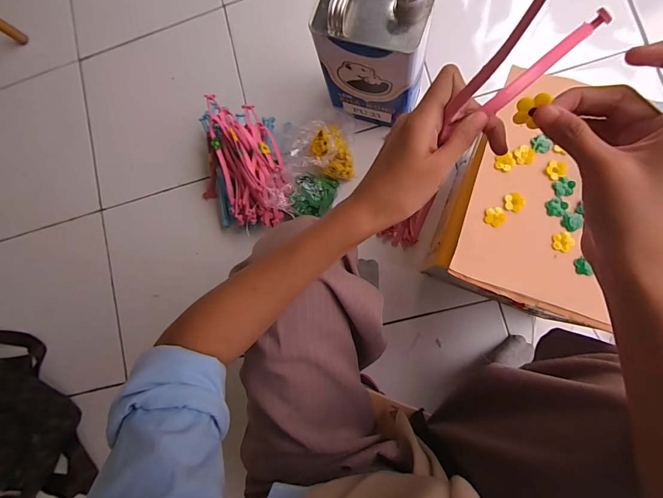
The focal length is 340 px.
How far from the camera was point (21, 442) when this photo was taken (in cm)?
62.0

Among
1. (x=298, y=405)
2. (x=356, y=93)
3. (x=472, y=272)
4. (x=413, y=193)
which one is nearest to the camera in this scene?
(x=413, y=193)

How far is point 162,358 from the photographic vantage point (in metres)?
0.262

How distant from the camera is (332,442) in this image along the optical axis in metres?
0.389

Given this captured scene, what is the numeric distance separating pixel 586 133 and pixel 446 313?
49.6 centimetres

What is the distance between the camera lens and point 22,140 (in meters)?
0.918

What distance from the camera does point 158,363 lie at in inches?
10.22

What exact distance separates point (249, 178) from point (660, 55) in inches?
22.47

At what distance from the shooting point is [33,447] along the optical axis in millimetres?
635

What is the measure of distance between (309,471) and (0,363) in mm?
793

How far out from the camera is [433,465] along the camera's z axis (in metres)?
0.385

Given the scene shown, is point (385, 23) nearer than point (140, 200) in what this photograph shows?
Yes

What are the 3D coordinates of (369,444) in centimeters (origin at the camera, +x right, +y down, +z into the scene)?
(4.7, 24.0, 41.9)

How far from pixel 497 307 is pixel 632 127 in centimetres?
48.0

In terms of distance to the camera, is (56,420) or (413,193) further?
(56,420)

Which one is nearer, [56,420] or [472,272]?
[472,272]

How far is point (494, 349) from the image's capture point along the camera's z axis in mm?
623

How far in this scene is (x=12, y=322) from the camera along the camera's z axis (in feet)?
2.585

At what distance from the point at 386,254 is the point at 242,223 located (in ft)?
0.960

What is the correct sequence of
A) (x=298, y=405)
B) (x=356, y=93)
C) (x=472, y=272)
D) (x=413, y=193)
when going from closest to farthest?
(x=413, y=193) → (x=298, y=405) → (x=472, y=272) → (x=356, y=93)

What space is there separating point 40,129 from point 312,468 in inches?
44.49

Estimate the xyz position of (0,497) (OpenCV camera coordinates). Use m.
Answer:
(-0.605, 0.454, 0.621)

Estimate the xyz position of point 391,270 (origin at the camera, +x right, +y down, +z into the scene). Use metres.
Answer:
(0.118, 0.042, 0.677)
